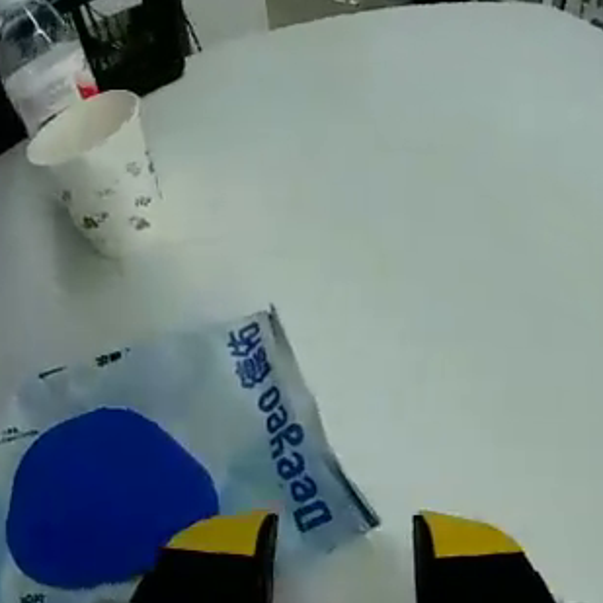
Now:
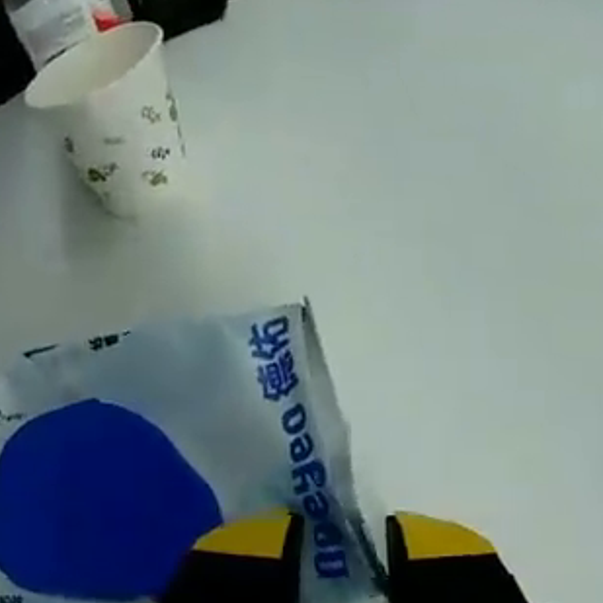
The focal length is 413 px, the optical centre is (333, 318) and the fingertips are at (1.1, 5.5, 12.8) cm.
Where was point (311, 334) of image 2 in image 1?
[279, 333]
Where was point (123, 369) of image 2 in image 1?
[125, 379]
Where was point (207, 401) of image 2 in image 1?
[197, 396]
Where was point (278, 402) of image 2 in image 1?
[254, 389]
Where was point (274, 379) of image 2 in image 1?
[249, 371]
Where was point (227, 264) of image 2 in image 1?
[205, 287]
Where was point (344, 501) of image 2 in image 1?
[314, 458]
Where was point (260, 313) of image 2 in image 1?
[235, 321]
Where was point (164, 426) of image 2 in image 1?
[163, 423]
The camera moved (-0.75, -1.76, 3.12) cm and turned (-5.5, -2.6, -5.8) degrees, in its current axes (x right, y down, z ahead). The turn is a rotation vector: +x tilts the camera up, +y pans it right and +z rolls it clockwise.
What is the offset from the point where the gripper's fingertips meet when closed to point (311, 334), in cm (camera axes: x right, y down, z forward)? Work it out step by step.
Match in image 1: (279, 333)
Lens distortion: small
Without the rotation = (279, 333) rotated by (5.5, 2.6, 5.8) degrees = (299, 289)
Parallax in y = 289 − 334 = -45 px
Pixels from centre = 289 − 318 = -29 px
Depth = (focal length × move down − pixels from centre × move ahead) / parallax = (413 × (-1.76) − (-29) × 3.12) / (-45) = (-726.88 − (-90.48)) / (-45) = -636.4 / (-45) = 14.1 cm
Right of the camera = (x − centre x) × depth / focal length = (311 − 333) × 14.1 / 413 = -0.8 cm
Down from the camera = (y − centre y) × depth / focal length = (334 − 318) × 14.1 / 413 = 0.5 cm
Offset = (right, down, depth) − fingertips = (-0.8, 0.5, 14.1) − (1.1, 5.5, 12.8) = (-1.9, -5.0, 1.3) cm
Would the fingertips close on that exact spot? no
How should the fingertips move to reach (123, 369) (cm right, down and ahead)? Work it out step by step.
Match in image 1: (125, 379)
Lens distortion: large, but it mostly cancels out here
Without the rotation = (125, 379) rotated by (5.5, 2.6, 5.8) degrees = (146, 318)
Parallax in y = 318 − 369 = -51 px
Pixels from centre = 318 − 318 = 0 px
Depth = (focal length × move down − pixels from centre × move ahead) / parallax = (413 × (-1.76) − 0 × 3.12) / (-51) = (-726.88 − 0) / (-51) = -726.88 / (-51) = 14.3 cm
Right of the camera ≈ -8.0 cm
Down from the camera ≈ 1.9 cm
Offset = (right, down, depth) − fingertips = (-8.0, 1.9, 14.3) − (1.1, 5.5, 12.8) = (-9.1, -3.6, 1.5) cm
Would the fingertips close on that exact spot? no
